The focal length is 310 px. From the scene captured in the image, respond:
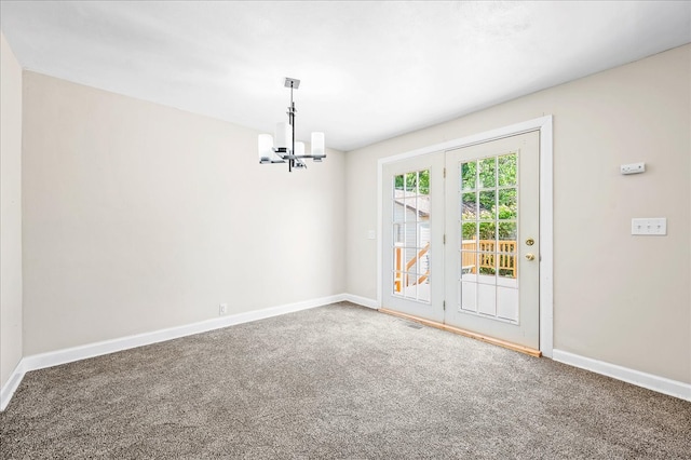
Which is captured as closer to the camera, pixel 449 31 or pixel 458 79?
pixel 449 31

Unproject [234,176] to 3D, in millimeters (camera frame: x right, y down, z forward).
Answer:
(-1393, -672, 3867)

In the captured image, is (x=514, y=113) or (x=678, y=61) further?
(x=514, y=113)

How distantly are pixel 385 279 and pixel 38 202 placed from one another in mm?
3882

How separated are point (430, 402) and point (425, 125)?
3.11m

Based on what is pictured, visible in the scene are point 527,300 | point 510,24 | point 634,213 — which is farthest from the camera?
point 527,300

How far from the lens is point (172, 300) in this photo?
11.1 feet

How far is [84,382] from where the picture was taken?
2400 millimetres

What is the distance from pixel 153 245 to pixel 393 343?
274cm

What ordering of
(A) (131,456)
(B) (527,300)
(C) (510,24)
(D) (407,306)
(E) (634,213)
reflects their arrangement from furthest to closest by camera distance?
(D) (407,306), (B) (527,300), (E) (634,213), (C) (510,24), (A) (131,456)

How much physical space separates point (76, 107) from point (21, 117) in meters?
0.39

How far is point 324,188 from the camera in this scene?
4.89 meters

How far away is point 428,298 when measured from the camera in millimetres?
3977

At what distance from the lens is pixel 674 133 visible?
2.24 meters

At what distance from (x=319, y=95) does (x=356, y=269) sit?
2804 mm

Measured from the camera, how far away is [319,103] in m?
3.24

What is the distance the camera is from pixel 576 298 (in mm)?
2719

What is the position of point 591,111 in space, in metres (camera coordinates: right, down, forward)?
(2.11, -1.02, 2.64)

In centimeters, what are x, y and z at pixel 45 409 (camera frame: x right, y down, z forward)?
(-198, 119, 203)

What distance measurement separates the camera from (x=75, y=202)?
2.81 metres

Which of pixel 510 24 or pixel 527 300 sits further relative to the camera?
pixel 527 300

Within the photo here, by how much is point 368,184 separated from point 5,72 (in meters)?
3.85

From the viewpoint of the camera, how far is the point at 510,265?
3.19 meters
